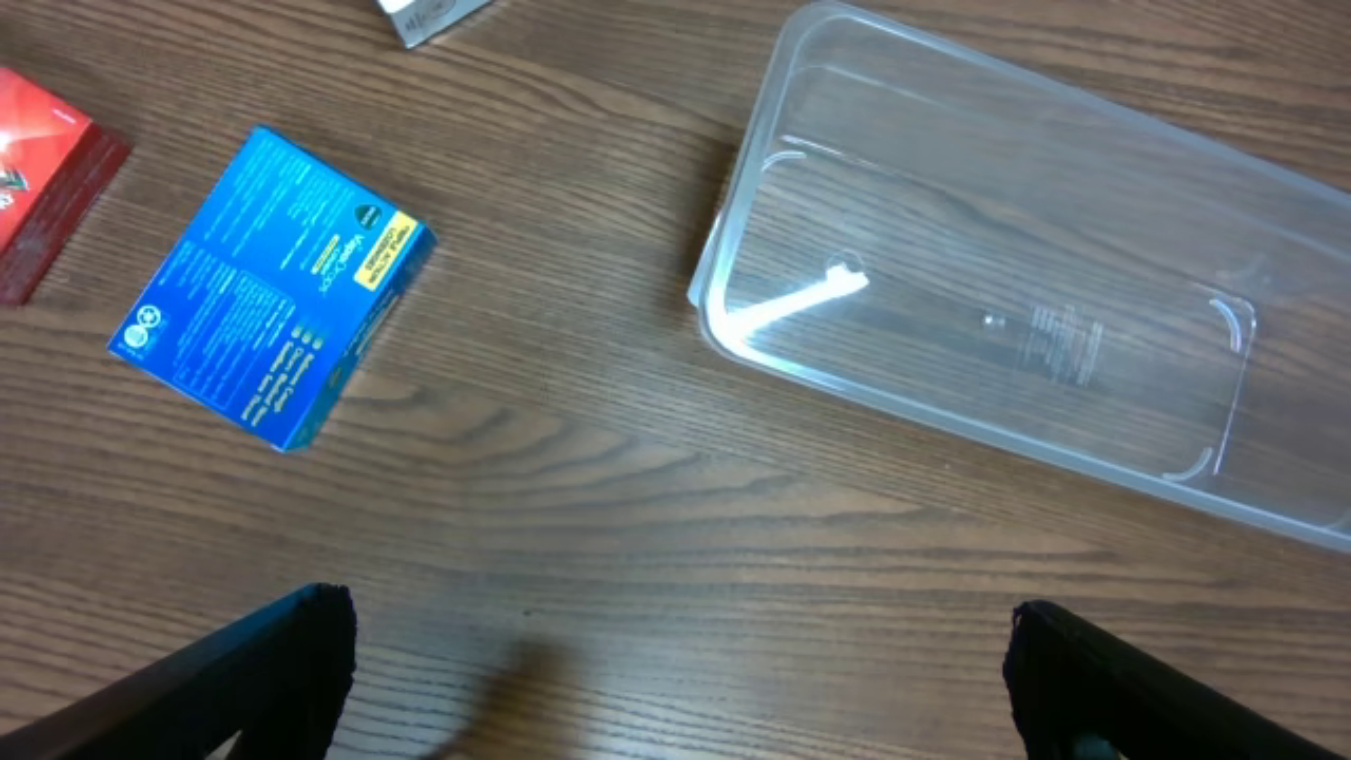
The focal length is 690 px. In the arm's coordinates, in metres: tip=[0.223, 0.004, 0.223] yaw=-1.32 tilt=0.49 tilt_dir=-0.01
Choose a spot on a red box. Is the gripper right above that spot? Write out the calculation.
Red box: at (64, 155)
Going straight down, the gripper lands at: (608, 460)
Offset right in the image: about -0.219 m
Offset up in the image: about 0.124 m
Image right, in the arm's axes = (cos(yaw), sin(yaw)) = (cos(-1.32), sin(-1.32)) = (0.248, -0.969)
Image up, in the arm's axes = (-sin(yaw), cos(yaw)) = (0.969, 0.248)
Move = offset right * image right + offset up * image up = -0.219 * (0.248, -0.969) + 0.124 * (0.969, 0.248) = (0.066, 0.243) m
Goal = tip + move = (0.223, 0.004) + (0.066, 0.243) = (0.289, 0.247) m
Length of the move = sqrt(0.066^2 + 0.243^2) = 0.252 m
Lined up (within 0.02 m)? 0.252 >= 0.02, so no
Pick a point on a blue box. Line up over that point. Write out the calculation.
Blue box: at (298, 256)
Going straight down, the gripper lands at: (608, 460)
Offset right in the image: about -0.129 m
Offset up in the image: about 0.087 m
Image right, in the arm's axes = (cos(yaw), sin(yaw)) = (cos(-1.32), sin(-1.32)) = (0.248, -0.969)
Image up, in the arm's axes = (-sin(yaw), cos(yaw)) = (0.969, 0.248)
Move = offset right * image right + offset up * image up = -0.129 * (0.248, -0.969) + 0.087 * (0.969, 0.248) = (0.052, 0.147) m
Goal = tip + move = (0.223, 0.004) + (0.052, 0.147) = (0.275, 0.151) m
Length of the move = sqrt(0.052^2 + 0.147^2) = 0.156 m
Lined up before the move (within 0.02 m)? 0.156 >= 0.02, so no
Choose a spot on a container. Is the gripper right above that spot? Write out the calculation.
Container: at (1005, 262)
Going straight down, the gripper lands at: (608, 460)
Offset right in the image: about 0.203 m
Offset up in the image: about 0.102 m
Image right, in the arm's axes = (cos(yaw), sin(yaw)) = (cos(-1.32), sin(-1.32)) = (0.248, -0.969)
Image up, in the arm's axes = (-sin(yaw), cos(yaw)) = (0.969, 0.248)
Move = offset right * image right + offset up * image up = 0.203 * (0.248, -0.969) + 0.102 * (0.969, 0.248) = (0.149, -0.171) m
Goal = tip + move = (0.223, 0.004) + (0.149, -0.171) = (0.372, -0.167) m
Length of the move = sqrt(0.149^2 + (-0.171)^2) = 0.227 m
Lined up (within 0.02 m)? 0.227 >= 0.02, so no
